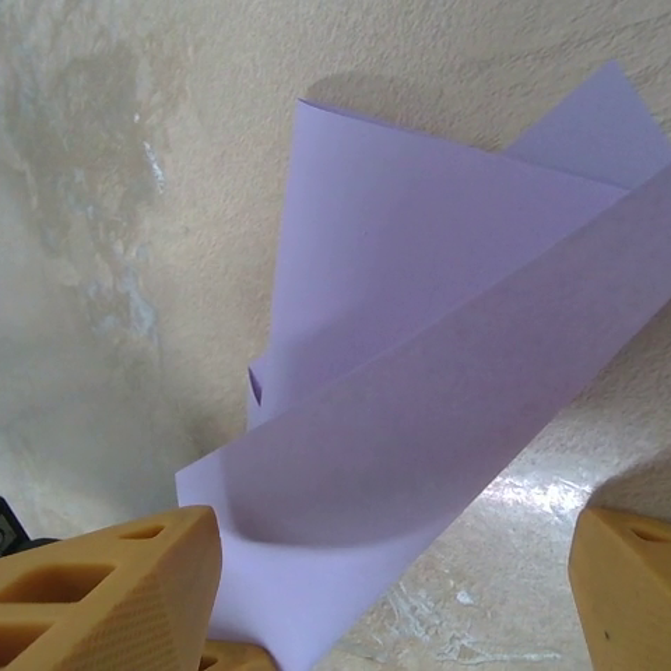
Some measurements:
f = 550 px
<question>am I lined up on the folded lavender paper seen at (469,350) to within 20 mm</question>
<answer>No</answer>
